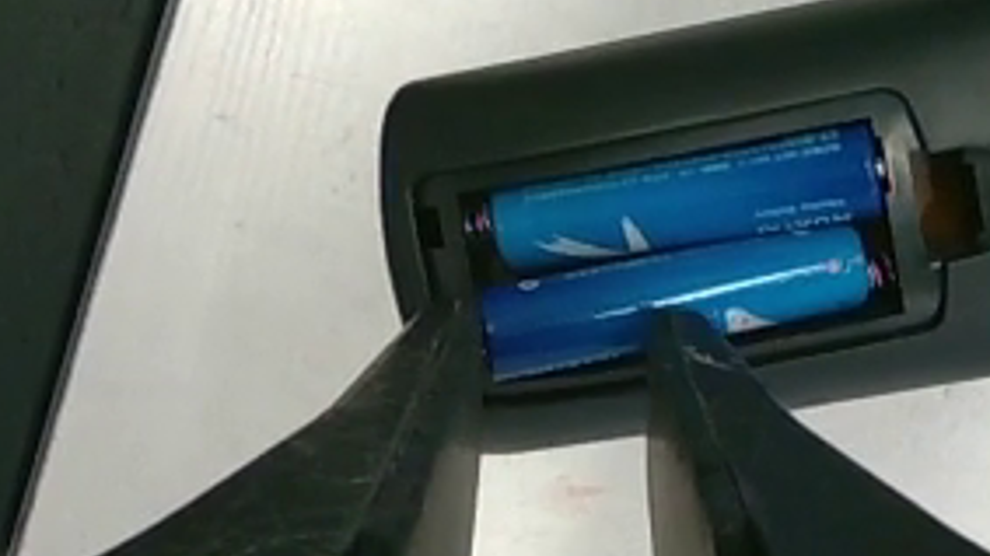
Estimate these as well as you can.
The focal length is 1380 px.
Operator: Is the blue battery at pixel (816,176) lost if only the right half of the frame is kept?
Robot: No.
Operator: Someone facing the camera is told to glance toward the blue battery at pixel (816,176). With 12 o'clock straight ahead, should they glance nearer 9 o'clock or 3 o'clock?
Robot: 9 o'clock.
